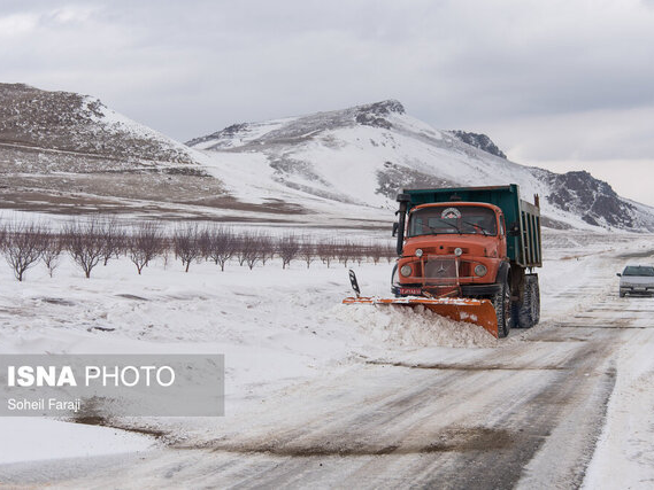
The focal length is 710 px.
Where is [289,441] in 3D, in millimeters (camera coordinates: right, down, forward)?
(-351, 1818, 6540)

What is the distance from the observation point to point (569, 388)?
9017mm

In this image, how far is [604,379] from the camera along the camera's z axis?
31.6 ft

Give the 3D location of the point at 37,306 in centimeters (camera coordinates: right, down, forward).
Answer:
(-467, 100, 1146)

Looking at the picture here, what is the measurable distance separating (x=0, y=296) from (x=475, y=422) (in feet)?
27.1

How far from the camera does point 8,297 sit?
11.7m

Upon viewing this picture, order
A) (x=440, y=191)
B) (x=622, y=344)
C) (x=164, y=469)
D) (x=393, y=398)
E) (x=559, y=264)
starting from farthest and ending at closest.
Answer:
1. (x=559, y=264)
2. (x=440, y=191)
3. (x=622, y=344)
4. (x=393, y=398)
5. (x=164, y=469)

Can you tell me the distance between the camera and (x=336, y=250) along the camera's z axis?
4475 centimetres

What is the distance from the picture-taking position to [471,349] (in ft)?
41.5

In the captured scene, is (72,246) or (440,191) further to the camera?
(72,246)

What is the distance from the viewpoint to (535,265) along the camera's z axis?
61.2ft

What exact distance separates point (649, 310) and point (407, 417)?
15903 millimetres

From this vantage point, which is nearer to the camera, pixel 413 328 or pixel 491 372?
pixel 491 372

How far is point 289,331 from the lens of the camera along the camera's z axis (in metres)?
12.4

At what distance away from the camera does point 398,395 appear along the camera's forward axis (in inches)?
338

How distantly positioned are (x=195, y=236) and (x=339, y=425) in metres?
23.7

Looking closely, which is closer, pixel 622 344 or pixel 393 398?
pixel 393 398

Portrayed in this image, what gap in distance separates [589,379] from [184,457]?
19.7 feet

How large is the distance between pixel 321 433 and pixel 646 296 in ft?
74.7

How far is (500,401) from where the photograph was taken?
8.26 meters

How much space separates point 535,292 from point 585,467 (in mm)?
12275

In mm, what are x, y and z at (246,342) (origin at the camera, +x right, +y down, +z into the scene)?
(-1297, 1575, 11407)

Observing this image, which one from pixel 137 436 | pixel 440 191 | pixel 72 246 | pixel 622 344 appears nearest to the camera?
pixel 137 436
